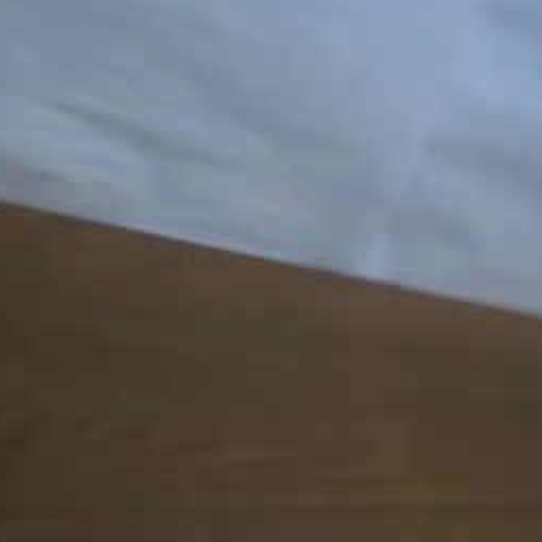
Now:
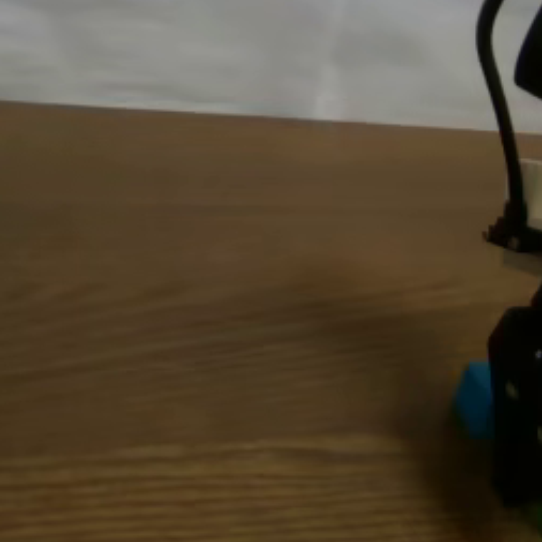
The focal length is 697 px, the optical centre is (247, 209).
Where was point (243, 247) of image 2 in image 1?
[272, 409]
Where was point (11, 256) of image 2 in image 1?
[77, 387]
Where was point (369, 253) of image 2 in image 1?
[383, 434]
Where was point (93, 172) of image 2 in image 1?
[157, 309]
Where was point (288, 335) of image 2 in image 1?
[295, 508]
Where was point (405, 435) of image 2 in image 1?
out of view
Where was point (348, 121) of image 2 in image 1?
[392, 283]
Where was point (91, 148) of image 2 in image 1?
[159, 283]
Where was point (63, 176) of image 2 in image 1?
[131, 310]
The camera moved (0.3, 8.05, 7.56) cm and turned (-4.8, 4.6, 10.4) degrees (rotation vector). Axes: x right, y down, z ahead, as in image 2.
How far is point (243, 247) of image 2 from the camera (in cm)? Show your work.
In image 1: (272, 409)
Lens distortion: small
Without the rotation = (272, 409) rotated by (4.8, -4.6, -10.4) degrees = (246, 345)
Parallax in y = 345 − 247 = 98 px
Pixels from centre = 345 − 209 = 136 px
Depth = (focal length × move down − pixels from centre × move ahead) ÷ parallax = (697 × 8.05 − 136 × 7.56) ÷ 98 = (5610.85 − 1028.16) ÷ 98 = 4582.69 ÷ 98 = 46.8 cm
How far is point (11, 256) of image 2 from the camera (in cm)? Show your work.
In image 1: (77, 387)
Lens distortion: small
Without the rotation = (77, 387) rotated by (4.8, -4.6, -10.4) degrees = (51, 362)
Parallax in y = 362 − 256 = 106 px
Pixels from centre = 362 − 209 = 153 px
Depth = (focal length × move down − pixels from centre × move ahead) ÷ parallax = (697 × 8.05 − 153 × 7.56) ÷ 106 = (5610.85 − 1156.68) ÷ 106 = 4454.17 ÷ 106 = 42.0 cm
